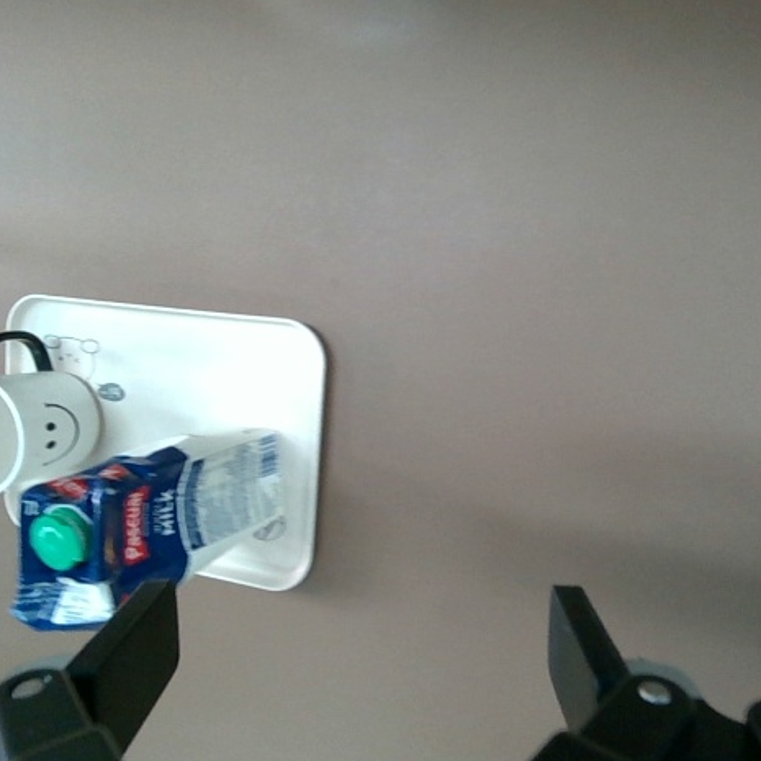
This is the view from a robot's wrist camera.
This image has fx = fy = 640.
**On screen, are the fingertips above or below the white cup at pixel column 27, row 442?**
In the 2D image, the fingertips are below the white cup at pixel column 27, row 442.

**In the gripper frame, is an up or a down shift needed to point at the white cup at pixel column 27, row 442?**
Move the gripper down.

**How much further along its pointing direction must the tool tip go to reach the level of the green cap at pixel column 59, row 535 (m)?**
0.162m in the pointing direction.

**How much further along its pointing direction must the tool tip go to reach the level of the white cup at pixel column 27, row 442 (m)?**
0.313m in the pointing direction.

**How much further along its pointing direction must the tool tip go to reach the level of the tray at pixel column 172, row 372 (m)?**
0.373m in the pointing direction.

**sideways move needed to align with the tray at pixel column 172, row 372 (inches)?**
Roughly 7.3in left for the tray at pixel column 172, row 372.

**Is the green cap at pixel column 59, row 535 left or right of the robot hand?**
Going by the photo, left.

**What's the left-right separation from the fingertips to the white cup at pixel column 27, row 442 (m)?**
Looks like 0.278m left.

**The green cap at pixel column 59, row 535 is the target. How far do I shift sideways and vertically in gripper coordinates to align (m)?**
It's 0.172m left and 0.046m down.

